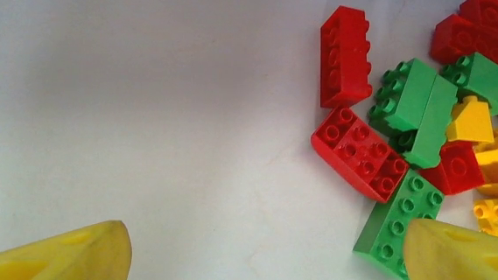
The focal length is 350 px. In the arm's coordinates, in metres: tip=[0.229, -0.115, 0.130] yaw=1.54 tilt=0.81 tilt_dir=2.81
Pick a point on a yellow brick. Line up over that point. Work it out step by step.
Yellow brick: at (472, 125)
Where the gripper would land: (207, 229)
Error right in the image ≈ 0.173 m
Error up in the image ≈ 0.065 m
Image right, in the arm's axes = (cos(yaw), sin(yaw)) = (cos(1.54), sin(1.54)) = (0.031, 1.000)
Image up, in the arm's axes = (-sin(yaw), cos(yaw)) = (-1.000, 0.031)
Move = error right × image right + error up × image up = 0.173 × (0.031, 1.000) + 0.065 × (-1.000, 0.031) = (-0.060, 0.175) m
New position = tip + move = (0.229, -0.115) + (-0.060, 0.175) = (0.169, 0.060) m
Length of the move = √((-0.060)² + 0.175²) = 0.185 m
Lined up to begin with (within 0.02 m)? 0.185 ≥ 0.02, so no
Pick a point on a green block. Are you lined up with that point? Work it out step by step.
Green block: at (415, 199)
Where the gripper would land: (207, 229)
Error right in the image ≈ 0.130 m
Error up in the image ≈ 0.017 m
Image right, in the arm's axes = (cos(yaw), sin(yaw)) = (cos(1.54), sin(1.54)) = (0.031, 1.000)
Image up, in the arm's axes = (-sin(yaw), cos(yaw)) = (-1.000, 0.031)
Move = error right × image right + error up × image up = 0.130 × (0.031, 1.000) + 0.017 × (-1.000, 0.031) = (-0.013, 0.131) m
New position = tip + move = (0.229, -0.115) + (-0.013, 0.131) = (0.216, 0.016) m
Length of the move = √((-0.013)² + 0.131²) = 0.132 m
Lined up (within 0.02 m)? 0.132 ≥ 0.02, so no
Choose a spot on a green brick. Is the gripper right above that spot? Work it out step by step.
Green brick: at (396, 114)
Where the gripper would land: (207, 229)
Error right in the image ≈ 0.113 m
Error up in the image ≈ 0.070 m
Image right, in the arm's axes = (cos(yaw), sin(yaw)) = (cos(1.54), sin(1.54)) = (0.031, 1.000)
Image up, in the arm's axes = (-sin(yaw), cos(yaw)) = (-1.000, 0.031)
Move = error right × image right + error up × image up = 0.113 × (0.031, 1.000) + 0.070 × (-1.000, 0.031) = (-0.066, 0.115) m
New position = tip + move = (0.229, -0.115) + (-0.066, 0.115) = (0.163, 0.000) m
Length of the move = √((-0.066)² + 0.115²) = 0.133 m
Lined up (within 0.02 m)? 0.133 ≥ 0.02, so no
